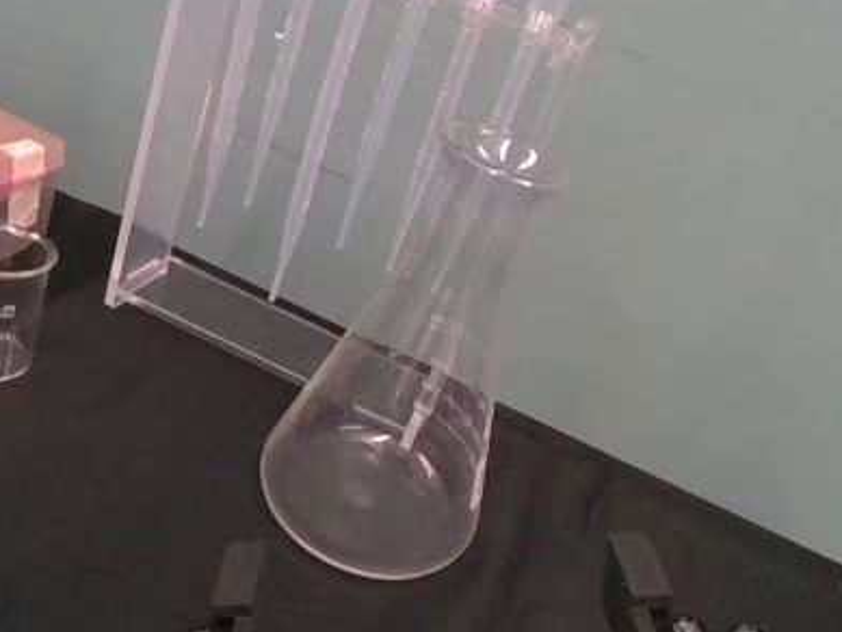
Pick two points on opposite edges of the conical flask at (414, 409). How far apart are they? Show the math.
Real span ≈ 15.4 cm
Opposite edges: (327, 562), (550, 173)
Span in pixels = √((550 − 327)² + (562 − 173)²) = 448 px
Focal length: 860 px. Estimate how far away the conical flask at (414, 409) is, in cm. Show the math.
Depth = focal length × real span / span in pixels = 860 × 15.4 / 448 = 29.6 cm
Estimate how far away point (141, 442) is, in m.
0.322
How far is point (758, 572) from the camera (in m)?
0.375
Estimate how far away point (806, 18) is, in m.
0.552
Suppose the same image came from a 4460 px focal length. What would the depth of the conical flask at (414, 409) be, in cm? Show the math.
Depth = focal length × real span / span in pixels = 4460 × 15.4 / 448 = 153.3 cm
